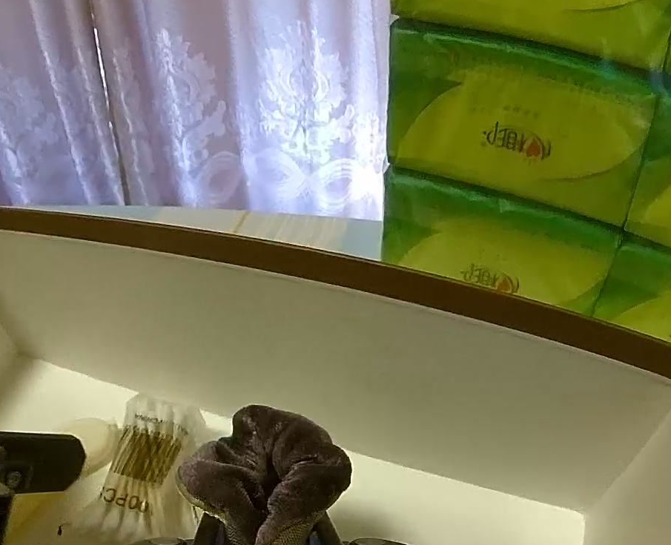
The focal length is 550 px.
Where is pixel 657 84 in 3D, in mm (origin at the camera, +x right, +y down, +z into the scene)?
(149, -94, 215)

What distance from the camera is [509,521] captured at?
230mm

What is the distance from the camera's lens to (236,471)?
0.393 ft

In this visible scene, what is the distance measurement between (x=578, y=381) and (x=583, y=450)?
0.042 meters

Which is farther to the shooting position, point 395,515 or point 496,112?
point 496,112

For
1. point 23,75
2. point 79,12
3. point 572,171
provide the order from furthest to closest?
point 23,75 → point 79,12 → point 572,171

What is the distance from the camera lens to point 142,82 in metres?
1.183

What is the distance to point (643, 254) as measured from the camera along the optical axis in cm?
26.1

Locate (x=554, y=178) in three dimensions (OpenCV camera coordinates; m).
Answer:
(0.110, -0.051, 0.263)

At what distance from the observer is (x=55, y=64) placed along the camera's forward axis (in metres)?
1.141

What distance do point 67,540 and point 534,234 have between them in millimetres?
277

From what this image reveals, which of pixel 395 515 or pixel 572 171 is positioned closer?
pixel 395 515

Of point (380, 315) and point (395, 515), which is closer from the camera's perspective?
point (380, 315)

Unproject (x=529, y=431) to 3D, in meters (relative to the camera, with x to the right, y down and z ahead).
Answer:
(0.079, 0.060, 0.207)

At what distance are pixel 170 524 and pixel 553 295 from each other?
0.768 feet

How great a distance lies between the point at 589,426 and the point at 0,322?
0.310 metres

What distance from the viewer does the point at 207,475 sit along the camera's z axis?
118 millimetres

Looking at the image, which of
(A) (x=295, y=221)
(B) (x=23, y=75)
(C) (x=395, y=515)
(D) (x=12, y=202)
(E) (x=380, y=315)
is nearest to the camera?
(E) (x=380, y=315)

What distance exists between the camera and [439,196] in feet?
0.968

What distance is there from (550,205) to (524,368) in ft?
0.386

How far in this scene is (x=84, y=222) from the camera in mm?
214

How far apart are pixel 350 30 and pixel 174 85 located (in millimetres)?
411

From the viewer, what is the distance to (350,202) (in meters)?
1.366
